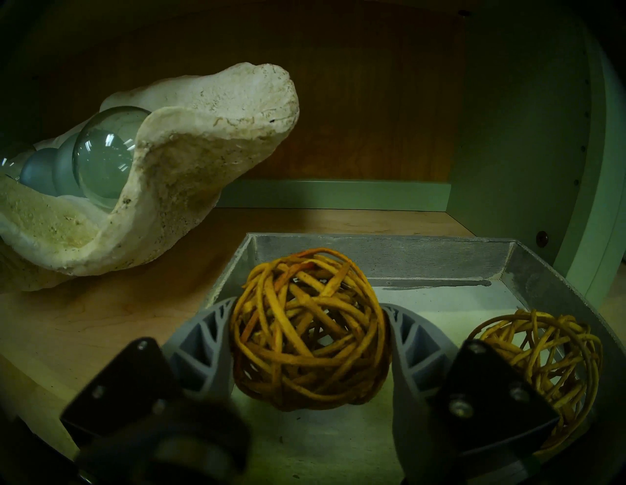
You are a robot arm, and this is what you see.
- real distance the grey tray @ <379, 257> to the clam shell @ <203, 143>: 0.17 m
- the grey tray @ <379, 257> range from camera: 0.22 m
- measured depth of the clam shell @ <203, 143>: 0.14 m
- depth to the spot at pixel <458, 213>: 0.38 m
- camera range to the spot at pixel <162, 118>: 0.12 m
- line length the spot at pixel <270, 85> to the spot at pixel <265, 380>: 0.21 m
